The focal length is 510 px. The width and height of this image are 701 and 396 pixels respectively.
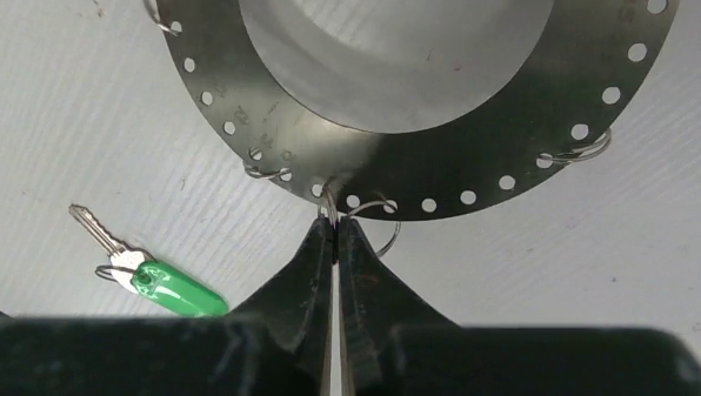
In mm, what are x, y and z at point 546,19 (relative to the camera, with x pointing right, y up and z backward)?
(57, 52, -147)

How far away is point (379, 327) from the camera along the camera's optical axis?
7.5 cm

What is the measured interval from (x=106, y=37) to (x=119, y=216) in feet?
0.285

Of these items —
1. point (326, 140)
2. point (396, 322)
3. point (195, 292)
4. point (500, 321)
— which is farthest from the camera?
point (195, 292)

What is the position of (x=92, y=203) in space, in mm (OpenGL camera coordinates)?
(-118, -3, -230)

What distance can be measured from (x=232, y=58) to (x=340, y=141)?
0.045 m

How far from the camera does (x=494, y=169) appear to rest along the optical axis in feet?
0.515

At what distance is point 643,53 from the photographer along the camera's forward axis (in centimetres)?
13.2

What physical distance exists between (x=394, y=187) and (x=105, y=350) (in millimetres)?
141

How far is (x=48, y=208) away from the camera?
0.238 m

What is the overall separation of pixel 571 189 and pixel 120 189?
7.20 inches

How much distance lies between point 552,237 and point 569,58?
0.249ft

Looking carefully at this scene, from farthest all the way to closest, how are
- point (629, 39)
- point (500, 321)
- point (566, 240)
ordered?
point (500, 321), point (566, 240), point (629, 39)

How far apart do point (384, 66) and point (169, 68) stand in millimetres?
79

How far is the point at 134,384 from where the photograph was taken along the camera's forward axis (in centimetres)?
3.1

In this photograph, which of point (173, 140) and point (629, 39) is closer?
point (629, 39)

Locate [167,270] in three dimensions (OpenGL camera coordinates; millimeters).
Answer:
(-88, -35, -243)

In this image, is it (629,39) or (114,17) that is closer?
(629,39)

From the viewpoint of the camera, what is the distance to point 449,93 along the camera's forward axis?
166mm

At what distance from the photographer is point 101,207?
0.230 m

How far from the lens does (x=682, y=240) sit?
17.9cm

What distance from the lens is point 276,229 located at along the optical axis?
21.6 cm

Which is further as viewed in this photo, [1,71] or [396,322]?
[1,71]
